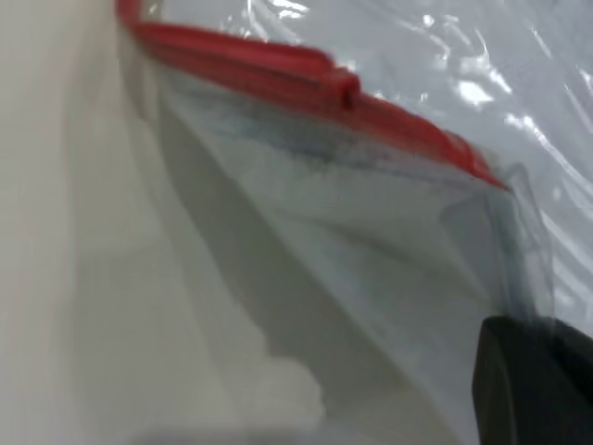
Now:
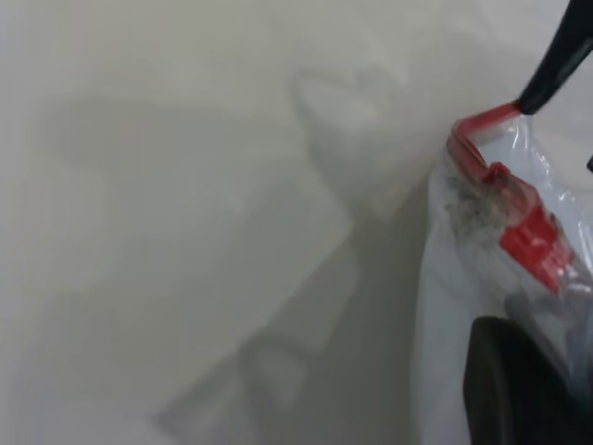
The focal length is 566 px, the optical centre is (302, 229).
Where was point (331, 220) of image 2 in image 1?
out of view
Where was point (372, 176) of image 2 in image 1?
out of view
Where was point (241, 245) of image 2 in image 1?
out of view
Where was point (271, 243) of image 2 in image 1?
out of view
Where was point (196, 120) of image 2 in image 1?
out of view
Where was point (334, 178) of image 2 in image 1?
out of view
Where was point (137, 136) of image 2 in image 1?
out of view
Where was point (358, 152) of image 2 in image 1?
out of view
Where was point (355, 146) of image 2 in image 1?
out of view
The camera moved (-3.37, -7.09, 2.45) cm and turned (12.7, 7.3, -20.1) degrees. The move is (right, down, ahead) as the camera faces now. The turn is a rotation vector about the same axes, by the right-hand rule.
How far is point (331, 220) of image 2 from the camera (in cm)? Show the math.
Same point in image 1: out of view, so can't triangulate
Estimated depth ≈ 25.1 cm
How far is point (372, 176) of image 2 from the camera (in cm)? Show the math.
Same point in image 1: out of view, so can't triangulate
Estimated depth ≈ 27.2 cm
